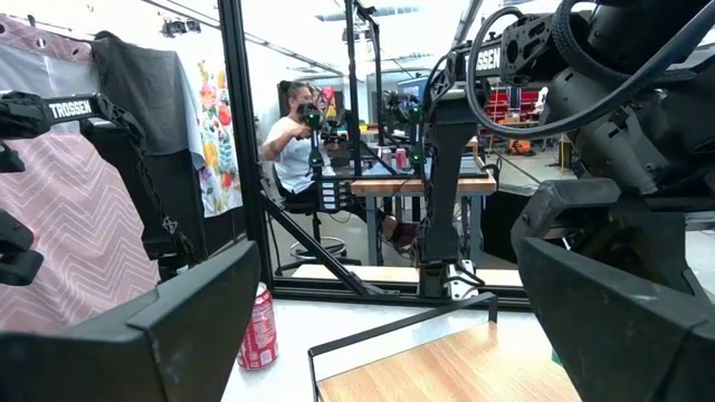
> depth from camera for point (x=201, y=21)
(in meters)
3.52
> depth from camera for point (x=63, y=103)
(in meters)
0.47
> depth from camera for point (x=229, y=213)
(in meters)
3.66
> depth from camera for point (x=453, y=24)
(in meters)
4.50
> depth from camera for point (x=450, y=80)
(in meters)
0.51
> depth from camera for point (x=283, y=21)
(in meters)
4.41
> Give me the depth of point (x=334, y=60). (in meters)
5.01
